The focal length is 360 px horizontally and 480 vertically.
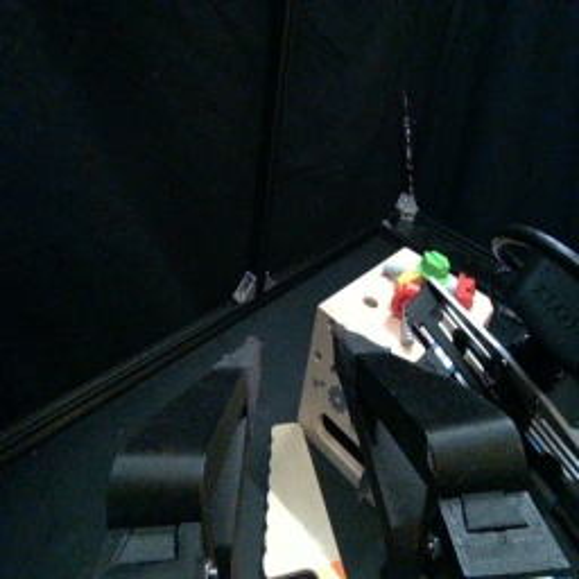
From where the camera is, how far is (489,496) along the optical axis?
0.234ft

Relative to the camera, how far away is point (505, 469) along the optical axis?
0.235 feet

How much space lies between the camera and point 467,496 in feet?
0.234

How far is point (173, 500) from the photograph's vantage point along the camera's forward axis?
69 millimetres

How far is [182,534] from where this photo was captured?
6.8 cm

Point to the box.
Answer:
(374, 335)

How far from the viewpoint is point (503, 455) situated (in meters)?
0.072
